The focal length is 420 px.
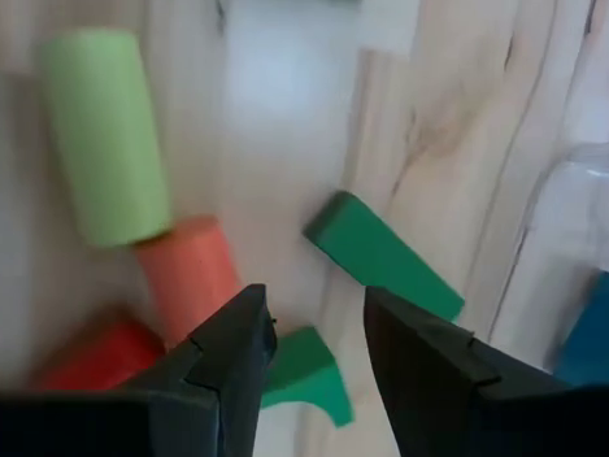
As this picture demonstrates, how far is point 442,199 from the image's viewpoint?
7.26 inches

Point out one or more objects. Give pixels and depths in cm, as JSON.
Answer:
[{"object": "small green wedge", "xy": [379, 255], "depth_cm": 16.5}, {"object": "yellow-green cylinder", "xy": [104, 135], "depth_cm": 11.4}, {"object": "orange cylinder", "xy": [186, 286], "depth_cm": 13.2}]

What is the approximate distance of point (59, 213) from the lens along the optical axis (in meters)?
0.14

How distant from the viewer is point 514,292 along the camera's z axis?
20.9 centimetres

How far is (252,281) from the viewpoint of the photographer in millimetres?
167

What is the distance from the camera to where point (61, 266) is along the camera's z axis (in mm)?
144

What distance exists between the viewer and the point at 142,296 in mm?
155

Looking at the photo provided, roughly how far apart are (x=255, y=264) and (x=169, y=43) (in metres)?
0.09

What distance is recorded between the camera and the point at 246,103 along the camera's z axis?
0.15 meters

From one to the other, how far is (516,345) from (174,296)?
0.17 meters

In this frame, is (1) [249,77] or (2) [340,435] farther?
(2) [340,435]

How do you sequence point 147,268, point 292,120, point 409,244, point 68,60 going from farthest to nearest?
point 409,244 > point 292,120 > point 147,268 > point 68,60

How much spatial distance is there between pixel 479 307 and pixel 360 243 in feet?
0.27

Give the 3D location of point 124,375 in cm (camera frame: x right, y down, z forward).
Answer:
(-6.1, 4.9, 13.7)

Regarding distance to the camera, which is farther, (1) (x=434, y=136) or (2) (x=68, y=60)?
(1) (x=434, y=136)

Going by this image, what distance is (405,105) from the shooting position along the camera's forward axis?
169 millimetres

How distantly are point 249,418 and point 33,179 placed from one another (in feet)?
0.36

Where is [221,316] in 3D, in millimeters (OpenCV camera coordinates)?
(-17, 18, 85)
